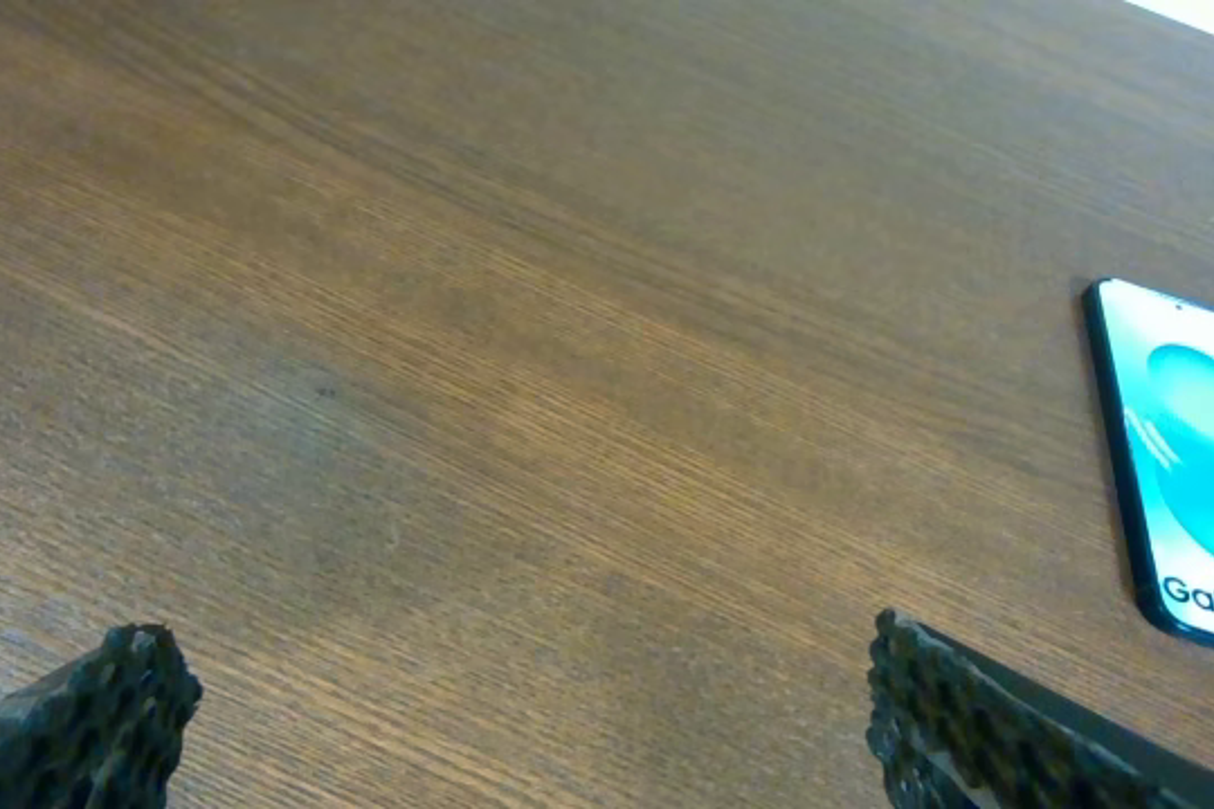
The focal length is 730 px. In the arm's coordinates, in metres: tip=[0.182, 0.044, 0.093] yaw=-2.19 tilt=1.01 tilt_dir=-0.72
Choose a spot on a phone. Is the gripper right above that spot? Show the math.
Phone: at (1172, 349)
Where the gripper would land: (461, 750)
Gap right in the picture ≈ 0.278 m
Gap up in the picture ≈ 0.155 m
Picture right, in the arm's axes = (cos(yaw), sin(yaw)) = (cos(-2.19), sin(-2.19)) = (-0.580, -0.814)
Picture up, in the arm's axes = (-sin(yaw), cos(yaw)) = (0.814, -0.580)
Move = gap right × picture right + gap up × picture up = 0.278 × (-0.580, -0.814) + 0.155 × (0.814, -0.580) = (-0.035, -0.316) m
New position = tip + move = (0.182, 0.044) + (-0.035, -0.316) = (0.147, -0.272) m
Length of the move = √((-0.035)² + (-0.316)²) = 0.318 m
Lined up (within 0.02 m)? 0.318 ≥ 0.02, so no
